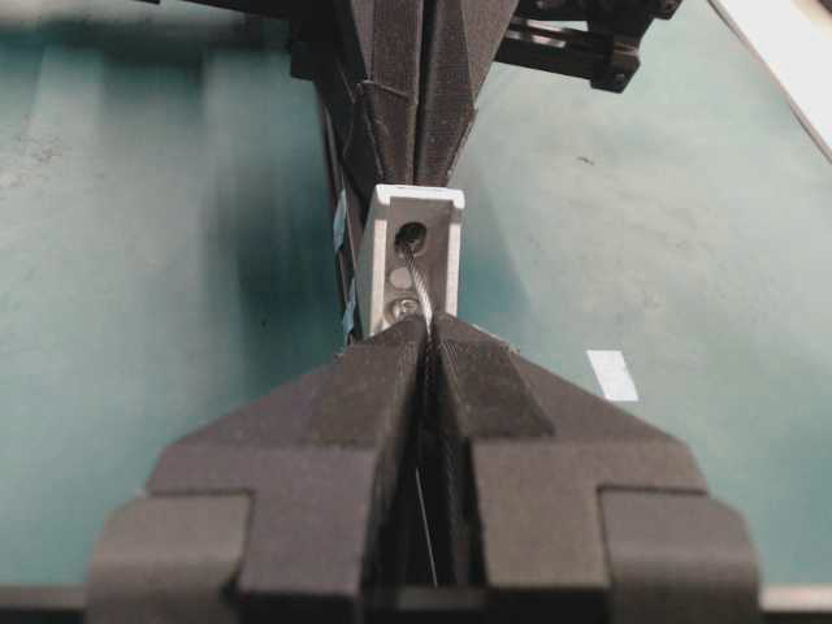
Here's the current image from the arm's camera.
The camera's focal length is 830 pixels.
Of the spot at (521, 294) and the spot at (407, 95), the spot at (521, 294) is lower.
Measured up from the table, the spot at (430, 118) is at 0.074 meters.
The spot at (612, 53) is 0.062 meters above the table.
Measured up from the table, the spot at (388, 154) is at 0.069 meters.
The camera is 0.172 meters above the table.
